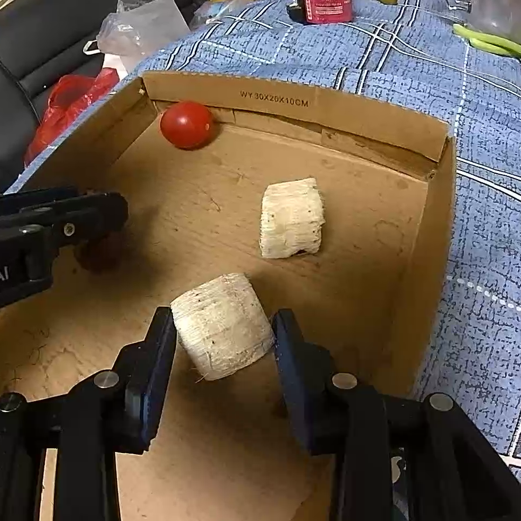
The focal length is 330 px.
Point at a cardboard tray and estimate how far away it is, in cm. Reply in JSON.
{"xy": [221, 480], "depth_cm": 10.2}
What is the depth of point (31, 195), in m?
0.149
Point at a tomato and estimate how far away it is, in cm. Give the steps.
Pixel: (189, 122)
Opposite edges: (159, 125), (214, 125)
Size in the image = 214 - 159 = 55 px
Physical size ~ 3.4 cm
Depth = focal length * physical size / size in the image = 330 * 3.4 / 55 = 20.4 cm
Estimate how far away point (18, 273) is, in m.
0.076
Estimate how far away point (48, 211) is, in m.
0.108
